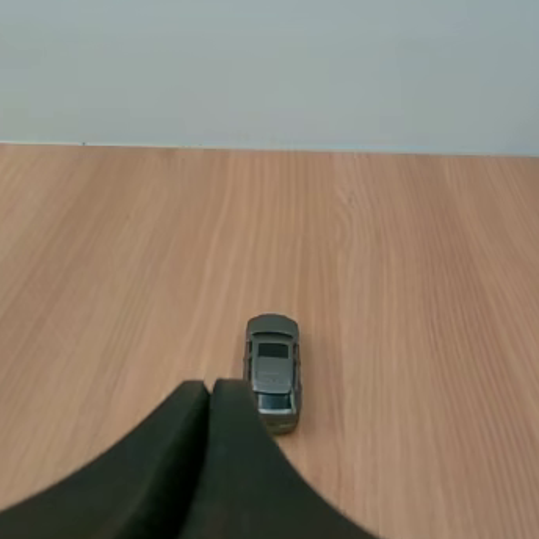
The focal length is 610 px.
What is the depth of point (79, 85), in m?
0.47
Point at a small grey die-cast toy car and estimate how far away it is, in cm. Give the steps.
Position in the image: (270, 343)
Opposite edges: (245, 374), (300, 374)
Apparent size = 300 − 245 = 55 px
Actual size ≈ 2.4 cm
Distance from the camera = focal length × actual size ÷ apparent size = 610 × 2.4 ÷ 55 = 26.6 cm
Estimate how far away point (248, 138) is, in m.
0.49
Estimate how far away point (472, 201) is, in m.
0.43
